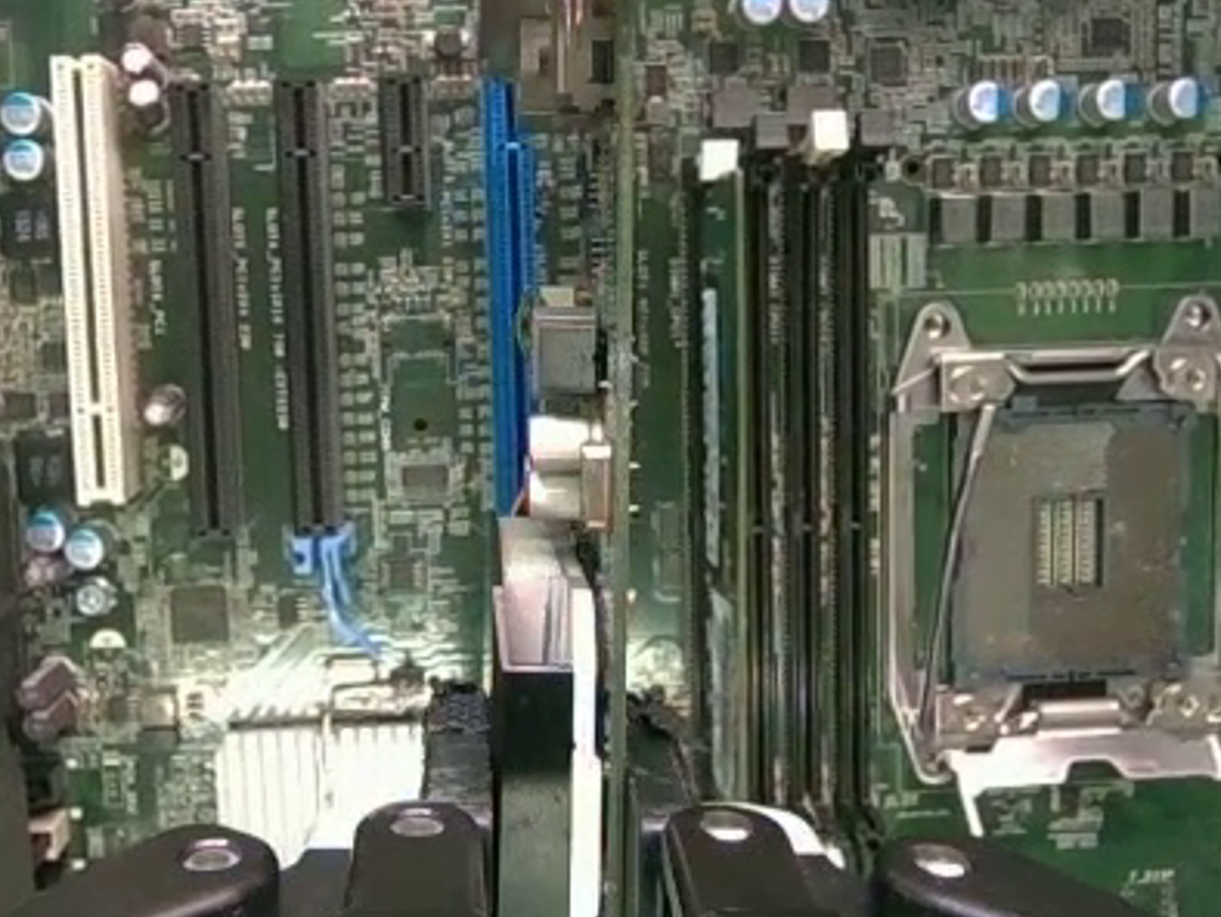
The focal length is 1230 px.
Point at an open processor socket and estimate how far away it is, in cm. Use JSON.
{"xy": [1067, 525], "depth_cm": 25.6}
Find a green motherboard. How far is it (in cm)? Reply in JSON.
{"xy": [370, 398], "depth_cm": 24.9}
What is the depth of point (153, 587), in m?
0.251
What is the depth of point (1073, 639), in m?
0.257
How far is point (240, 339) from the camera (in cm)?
24.7
